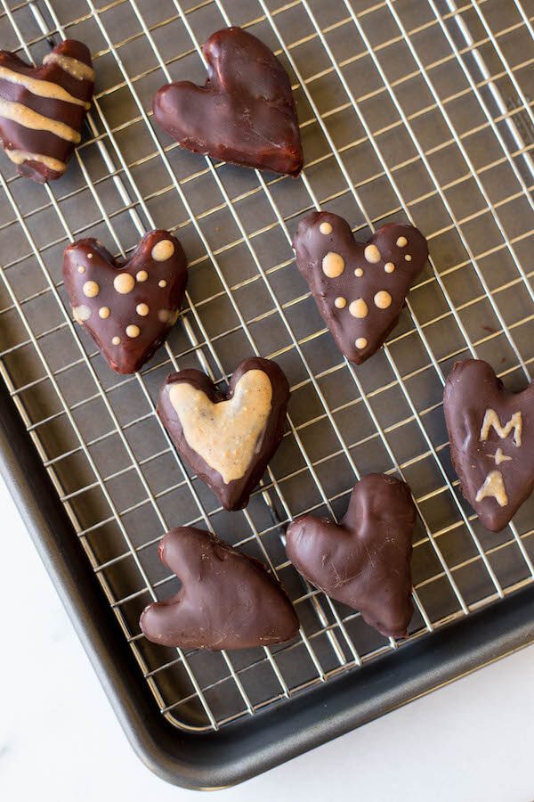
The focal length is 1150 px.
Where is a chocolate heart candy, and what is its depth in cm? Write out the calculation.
Pixel: (362, 553)
Endpoints: (355, 486), (382, 634)
Apparent size = sqrt((382 - 355)^2 + (634 - 486)^2) = 150 px
Physical size ≈ 5.3 cm
Distance from the camera = focal length * physical size / apparent size = 1150 * 5.3 / 150 = 40.6 cm
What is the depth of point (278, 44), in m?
0.426
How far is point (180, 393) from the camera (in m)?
0.406
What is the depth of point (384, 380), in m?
0.427
